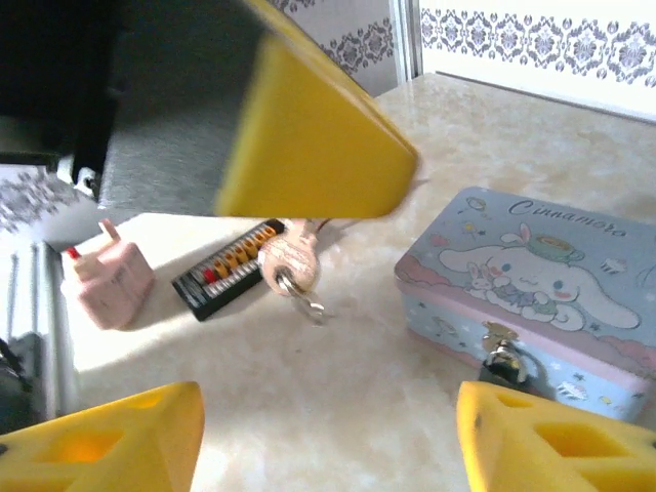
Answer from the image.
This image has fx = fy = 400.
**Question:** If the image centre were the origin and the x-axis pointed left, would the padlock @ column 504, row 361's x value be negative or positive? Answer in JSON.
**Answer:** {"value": "negative"}

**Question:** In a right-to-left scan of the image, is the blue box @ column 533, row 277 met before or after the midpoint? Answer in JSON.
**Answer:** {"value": "before"}

